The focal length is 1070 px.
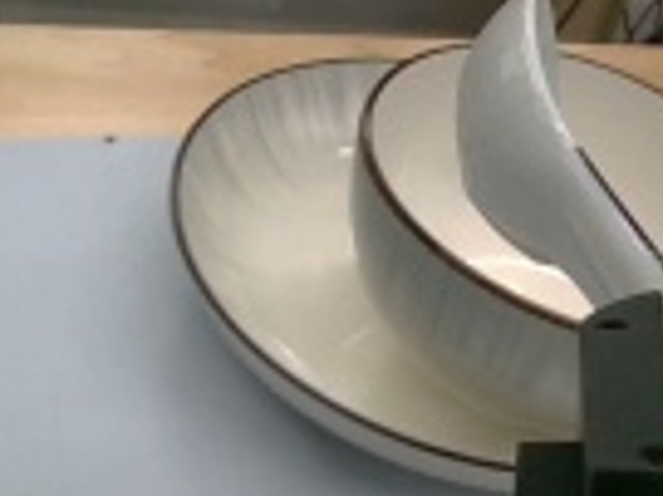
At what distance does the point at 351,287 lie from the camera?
31.7cm

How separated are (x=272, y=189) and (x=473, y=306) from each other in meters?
0.119

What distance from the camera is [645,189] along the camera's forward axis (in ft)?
0.960

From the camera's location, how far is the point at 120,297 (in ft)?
1.003

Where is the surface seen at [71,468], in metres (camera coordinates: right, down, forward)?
(-0.057, 0.051, 0.258)

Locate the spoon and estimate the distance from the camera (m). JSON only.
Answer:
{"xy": [532, 130], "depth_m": 0.161}

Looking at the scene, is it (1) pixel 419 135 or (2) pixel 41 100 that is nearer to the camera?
(1) pixel 419 135

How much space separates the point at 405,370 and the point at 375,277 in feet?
0.144

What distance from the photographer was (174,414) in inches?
10.88

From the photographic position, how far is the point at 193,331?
0.300 meters

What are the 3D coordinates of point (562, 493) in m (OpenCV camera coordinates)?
(0.019, 0.020, 0.085)

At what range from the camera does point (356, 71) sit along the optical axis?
0.364 m

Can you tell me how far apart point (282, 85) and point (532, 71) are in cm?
18.8

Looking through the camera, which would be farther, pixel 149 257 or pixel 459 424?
pixel 149 257

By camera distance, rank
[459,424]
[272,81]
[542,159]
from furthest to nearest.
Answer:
[272,81] → [459,424] → [542,159]

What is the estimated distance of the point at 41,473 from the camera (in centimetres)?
25.6

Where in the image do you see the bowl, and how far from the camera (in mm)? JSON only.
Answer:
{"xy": [439, 262], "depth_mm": 227}

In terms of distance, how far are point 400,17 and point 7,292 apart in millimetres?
1754

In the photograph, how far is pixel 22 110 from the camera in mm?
400
